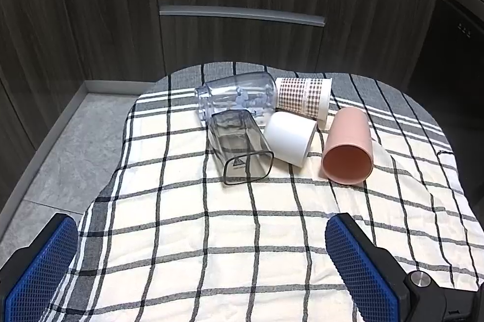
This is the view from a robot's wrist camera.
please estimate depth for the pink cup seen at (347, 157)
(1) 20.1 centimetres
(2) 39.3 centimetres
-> (2) 39.3 centimetres
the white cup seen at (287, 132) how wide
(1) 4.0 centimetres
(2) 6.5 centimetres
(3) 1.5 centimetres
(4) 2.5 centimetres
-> (2) 6.5 centimetres
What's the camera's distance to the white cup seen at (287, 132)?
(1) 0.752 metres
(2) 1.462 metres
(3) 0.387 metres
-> (3) 0.387 metres
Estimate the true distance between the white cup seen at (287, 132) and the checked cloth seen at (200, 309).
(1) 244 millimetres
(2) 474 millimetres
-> (1) 244 millimetres
